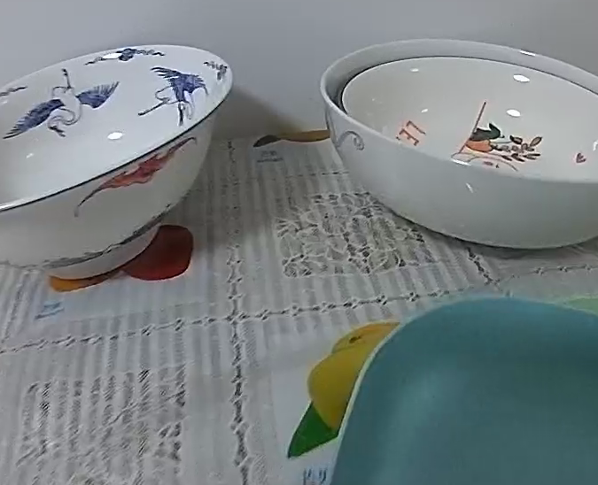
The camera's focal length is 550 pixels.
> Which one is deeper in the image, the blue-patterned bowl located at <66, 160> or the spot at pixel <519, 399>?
blue-patterned bowl located at <66, 160>
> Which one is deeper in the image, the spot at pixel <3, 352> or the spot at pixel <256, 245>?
spot at pixel <256, 245>
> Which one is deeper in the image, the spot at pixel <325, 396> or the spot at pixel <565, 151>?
spot at pixel <565, 151>
